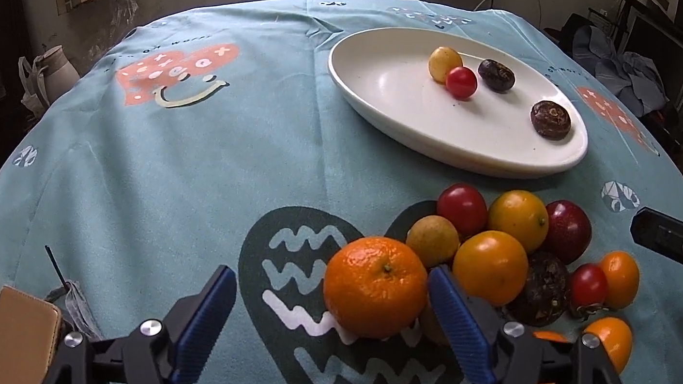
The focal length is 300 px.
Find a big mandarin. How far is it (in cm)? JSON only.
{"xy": [375, 286], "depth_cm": 10.9}
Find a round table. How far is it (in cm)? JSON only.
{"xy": [186, 173], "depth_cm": 18.5}
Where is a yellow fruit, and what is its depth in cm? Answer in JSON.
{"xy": [445, 63], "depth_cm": 25.8}
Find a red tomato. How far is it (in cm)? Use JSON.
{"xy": [460, 82], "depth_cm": 24.3}
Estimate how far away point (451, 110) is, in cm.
24.5
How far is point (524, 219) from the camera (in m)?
0.13
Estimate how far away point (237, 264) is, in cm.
14.5
